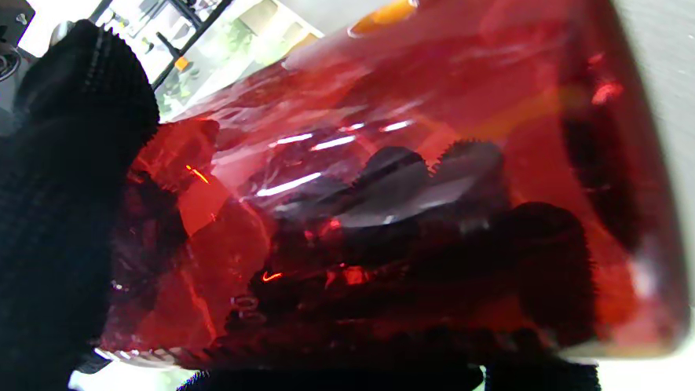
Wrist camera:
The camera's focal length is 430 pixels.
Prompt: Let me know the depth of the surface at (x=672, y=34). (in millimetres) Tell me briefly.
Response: About 184 mm.

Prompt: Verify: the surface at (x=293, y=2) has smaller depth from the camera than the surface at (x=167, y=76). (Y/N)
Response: Y.

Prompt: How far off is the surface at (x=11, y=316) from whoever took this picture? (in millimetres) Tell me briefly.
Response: 49 mm from the camera.

